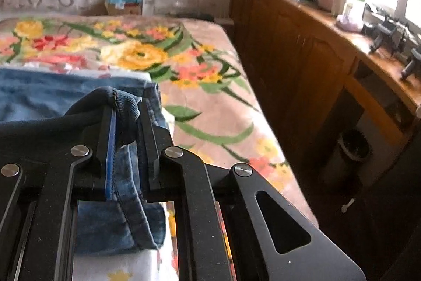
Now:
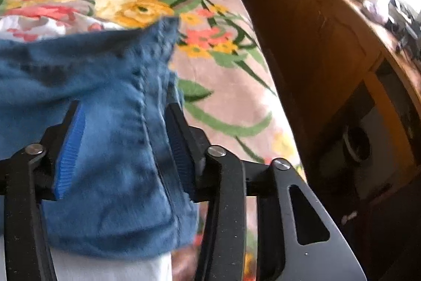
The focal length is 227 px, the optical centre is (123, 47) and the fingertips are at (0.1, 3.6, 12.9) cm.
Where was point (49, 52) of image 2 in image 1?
[77, 81]
